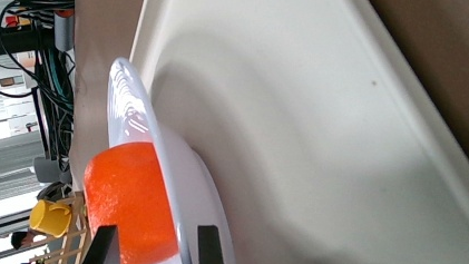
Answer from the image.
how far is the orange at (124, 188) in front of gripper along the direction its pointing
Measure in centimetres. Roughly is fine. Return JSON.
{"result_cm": 6}
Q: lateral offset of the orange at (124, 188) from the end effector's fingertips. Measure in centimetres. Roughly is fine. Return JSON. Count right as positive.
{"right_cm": -2}
